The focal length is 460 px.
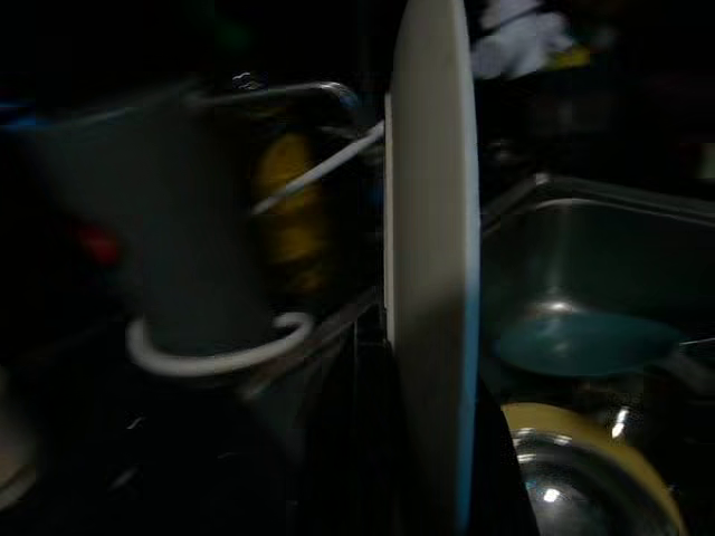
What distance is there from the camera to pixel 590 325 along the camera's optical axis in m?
0.651

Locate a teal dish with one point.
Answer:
(581, 341)

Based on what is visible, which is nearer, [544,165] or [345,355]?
[345,355]

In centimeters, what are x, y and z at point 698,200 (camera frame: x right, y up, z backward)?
(41.1, 7.6, -54.2)

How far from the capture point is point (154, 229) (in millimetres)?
311

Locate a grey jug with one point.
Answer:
(169, 257)

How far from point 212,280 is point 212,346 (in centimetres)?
6.0

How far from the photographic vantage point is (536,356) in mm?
613

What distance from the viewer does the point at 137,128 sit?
0.930ft

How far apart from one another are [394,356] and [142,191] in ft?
0.884

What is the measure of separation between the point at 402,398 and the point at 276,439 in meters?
0.331

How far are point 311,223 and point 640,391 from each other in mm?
413

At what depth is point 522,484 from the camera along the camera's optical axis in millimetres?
63

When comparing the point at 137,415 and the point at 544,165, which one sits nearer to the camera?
the point at 137,415

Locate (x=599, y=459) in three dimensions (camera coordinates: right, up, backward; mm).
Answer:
(204, -167, -380)

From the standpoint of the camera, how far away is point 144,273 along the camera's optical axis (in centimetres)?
32.6

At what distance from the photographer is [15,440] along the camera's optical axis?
336 millimetres

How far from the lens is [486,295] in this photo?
23.81 inches

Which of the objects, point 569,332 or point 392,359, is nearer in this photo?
point 392,359
